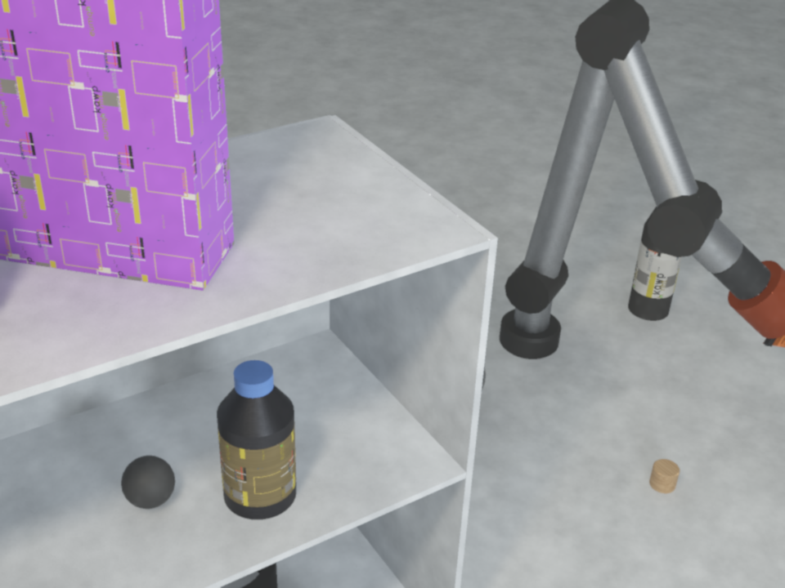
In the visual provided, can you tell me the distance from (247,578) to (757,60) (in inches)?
71.33

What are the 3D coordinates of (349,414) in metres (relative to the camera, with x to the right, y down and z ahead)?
(-0.039, 0.110, 0.944)

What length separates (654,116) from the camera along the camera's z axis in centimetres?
112.9

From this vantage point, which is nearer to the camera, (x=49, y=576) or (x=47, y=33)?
(x=47, y=33)

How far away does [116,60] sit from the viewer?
60.6cm

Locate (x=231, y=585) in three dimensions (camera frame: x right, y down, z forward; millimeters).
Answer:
(-167, 303, 1070)

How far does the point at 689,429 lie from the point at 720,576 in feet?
0.776

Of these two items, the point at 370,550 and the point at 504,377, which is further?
the point at 504,377

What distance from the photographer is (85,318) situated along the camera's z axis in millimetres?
660

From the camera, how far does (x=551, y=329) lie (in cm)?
141.2

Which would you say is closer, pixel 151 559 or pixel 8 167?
pixel 8 167

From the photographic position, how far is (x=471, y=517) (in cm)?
116.9

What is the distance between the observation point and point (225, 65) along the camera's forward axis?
7.304 feet

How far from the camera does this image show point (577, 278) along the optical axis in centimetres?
158.2

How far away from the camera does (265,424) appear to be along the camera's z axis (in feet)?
2.577

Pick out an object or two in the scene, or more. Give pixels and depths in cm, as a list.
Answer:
- ball (148, 482): 81.5 cm
- bottle (257, 444): 78.8 cm

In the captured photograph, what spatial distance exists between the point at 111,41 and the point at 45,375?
0.657 feet

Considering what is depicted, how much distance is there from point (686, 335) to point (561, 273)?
9.18 inches
